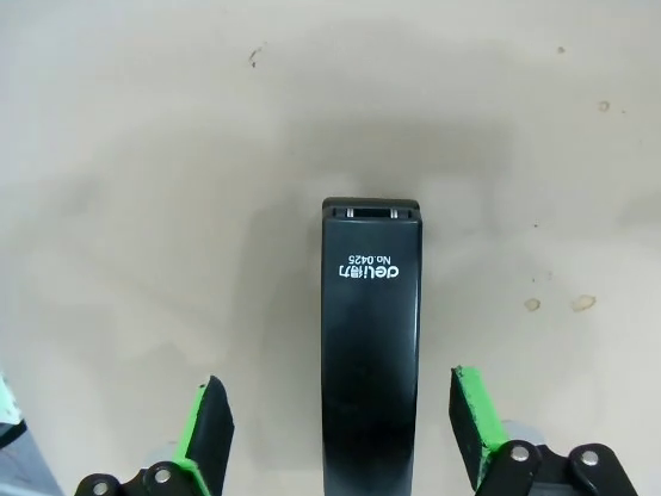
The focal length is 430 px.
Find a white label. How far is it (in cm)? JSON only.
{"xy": [362, 266], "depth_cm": 11.2}
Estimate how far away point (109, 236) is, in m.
0.144
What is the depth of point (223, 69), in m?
0.128
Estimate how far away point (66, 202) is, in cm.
13.8
